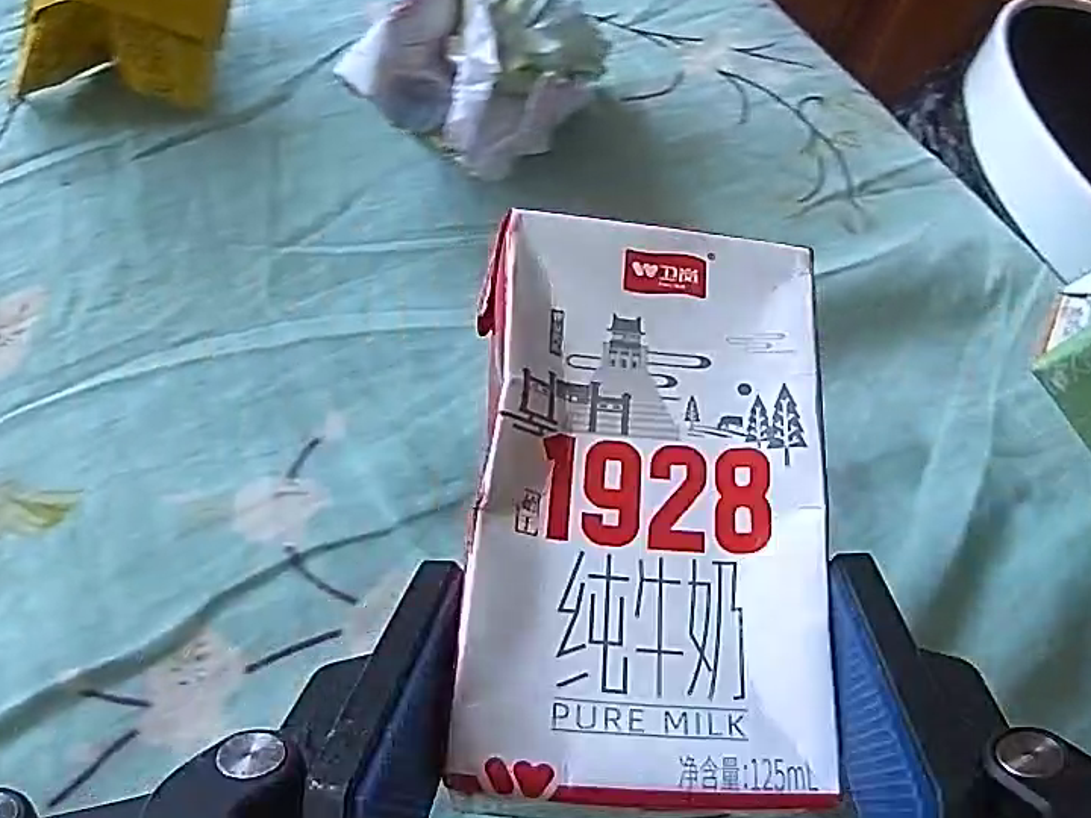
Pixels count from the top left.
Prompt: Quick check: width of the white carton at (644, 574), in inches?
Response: 1.8 inches or so.

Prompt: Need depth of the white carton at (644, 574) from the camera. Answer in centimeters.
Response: Roughly 11.2 centimeters.

